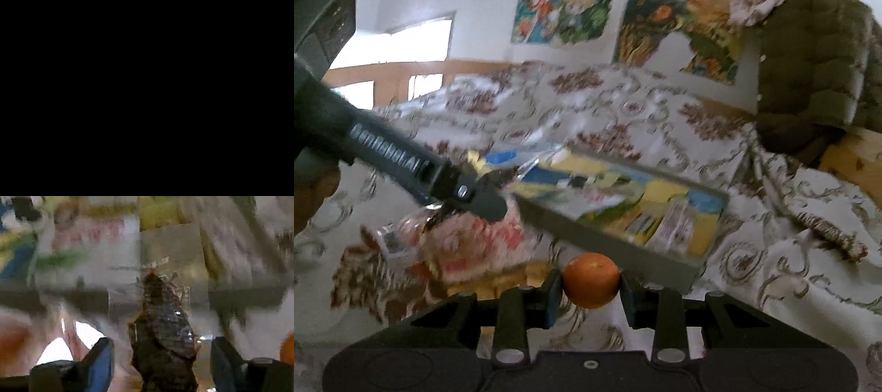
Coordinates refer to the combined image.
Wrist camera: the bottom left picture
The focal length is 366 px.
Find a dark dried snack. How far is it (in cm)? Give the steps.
Pixel: (164, 350)
Opposite edges: (133, 363), (196, 355)
Size in the image = sqrt((196 - 133)^2 + (363 - 355)^2) = 64 px
Physical size ≈ 2.6 cm
Depth = focal length * physical size / size in the image = 366 * 2.6 / 64 = 14.9 cm
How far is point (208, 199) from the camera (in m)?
0.458
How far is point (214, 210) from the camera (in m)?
0.379
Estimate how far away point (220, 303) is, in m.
0.300
